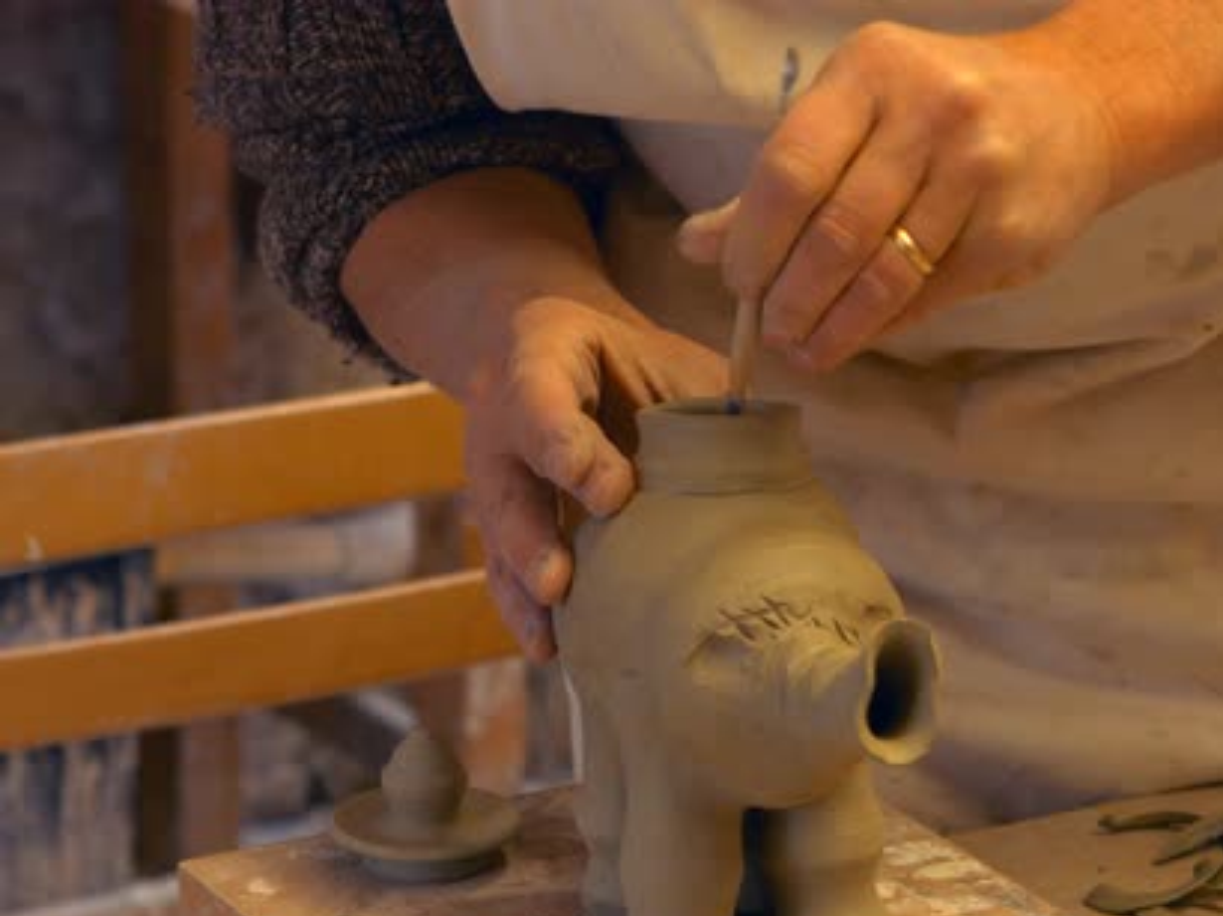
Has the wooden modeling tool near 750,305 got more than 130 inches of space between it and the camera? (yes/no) No
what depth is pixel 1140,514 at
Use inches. That's 79.0 inches.
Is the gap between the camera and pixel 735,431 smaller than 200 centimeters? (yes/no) Yes
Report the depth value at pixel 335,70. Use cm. The camera is 195.2 centimeters from pixel 335,70.
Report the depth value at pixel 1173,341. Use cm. Depth: 196.6 centimeters.
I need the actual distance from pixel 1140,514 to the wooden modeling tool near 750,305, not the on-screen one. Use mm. They're about 382 millimeters apart.
